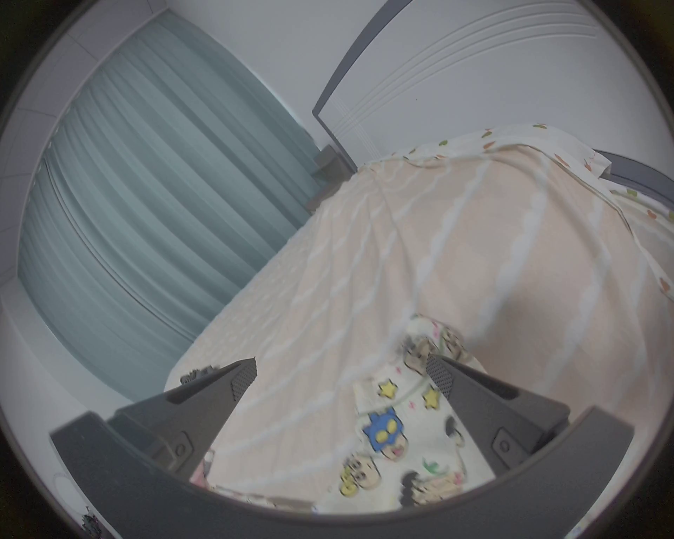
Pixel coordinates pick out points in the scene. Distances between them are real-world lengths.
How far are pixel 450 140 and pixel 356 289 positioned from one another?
379 mm

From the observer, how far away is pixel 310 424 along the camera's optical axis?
199mm

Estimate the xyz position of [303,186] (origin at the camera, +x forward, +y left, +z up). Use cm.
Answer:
(125.6, 24.4, 61.4)

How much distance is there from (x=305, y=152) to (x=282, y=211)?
1.522ft

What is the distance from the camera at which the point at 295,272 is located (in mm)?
582

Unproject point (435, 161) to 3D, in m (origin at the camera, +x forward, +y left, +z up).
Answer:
(0.263, -0.171, 0.188)

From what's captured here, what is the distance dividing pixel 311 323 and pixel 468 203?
1.020 ft

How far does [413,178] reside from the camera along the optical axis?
0.295 metres

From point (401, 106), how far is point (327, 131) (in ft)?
1.853

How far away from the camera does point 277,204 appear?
1.198 meters

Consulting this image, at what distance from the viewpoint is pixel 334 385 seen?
222mm

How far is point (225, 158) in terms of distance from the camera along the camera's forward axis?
93.3 cm

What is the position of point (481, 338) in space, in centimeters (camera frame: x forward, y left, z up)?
(12.1, -12.1, -5.7)

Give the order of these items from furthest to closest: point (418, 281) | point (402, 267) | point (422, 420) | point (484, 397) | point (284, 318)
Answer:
point (284, 318) → point (402, 267) → point (418, 281) → point (422, 420) → point (484, 397)

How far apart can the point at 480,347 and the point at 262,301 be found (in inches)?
25.04

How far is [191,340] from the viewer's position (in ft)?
3.933

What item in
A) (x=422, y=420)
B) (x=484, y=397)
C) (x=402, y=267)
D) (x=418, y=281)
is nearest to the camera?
(x=484, y=397)

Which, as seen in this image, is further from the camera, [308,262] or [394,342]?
[308,262]

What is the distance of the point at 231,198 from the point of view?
40.58 inches

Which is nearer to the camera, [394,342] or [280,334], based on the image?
[394,342]

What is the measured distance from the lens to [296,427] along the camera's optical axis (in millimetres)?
206

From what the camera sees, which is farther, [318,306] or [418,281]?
[318,306]

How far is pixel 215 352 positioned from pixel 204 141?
4.000 feet
